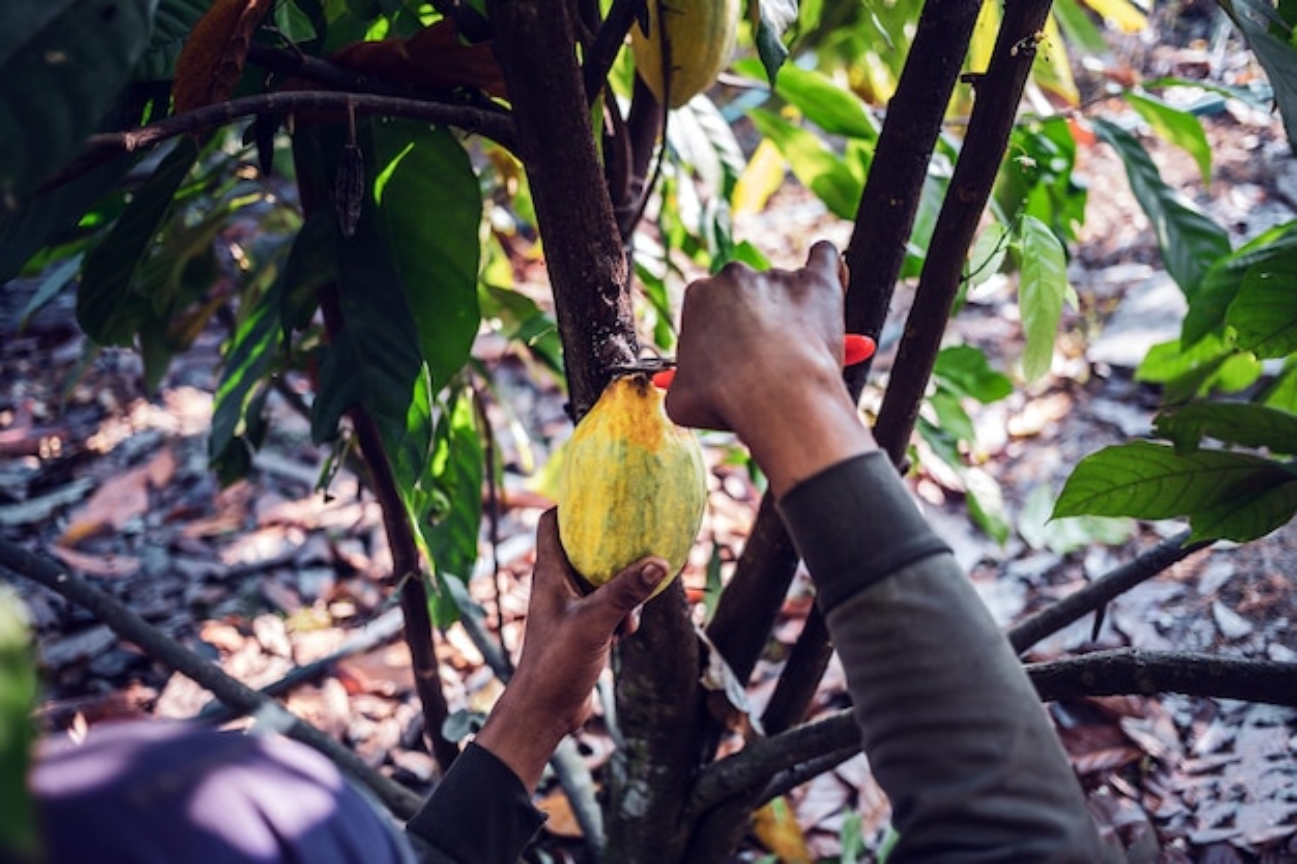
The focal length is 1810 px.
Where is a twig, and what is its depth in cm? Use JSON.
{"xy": [282, 106], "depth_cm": 117.0}
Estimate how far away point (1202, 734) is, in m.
2.08
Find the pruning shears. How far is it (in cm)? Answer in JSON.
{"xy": [668, 363], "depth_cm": 124.8}
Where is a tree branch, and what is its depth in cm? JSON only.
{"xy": [1045, 682], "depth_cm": 133.7}
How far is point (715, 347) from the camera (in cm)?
118.2
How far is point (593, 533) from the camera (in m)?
1.26
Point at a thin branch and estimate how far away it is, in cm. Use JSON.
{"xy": [400, 558], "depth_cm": 164.1}
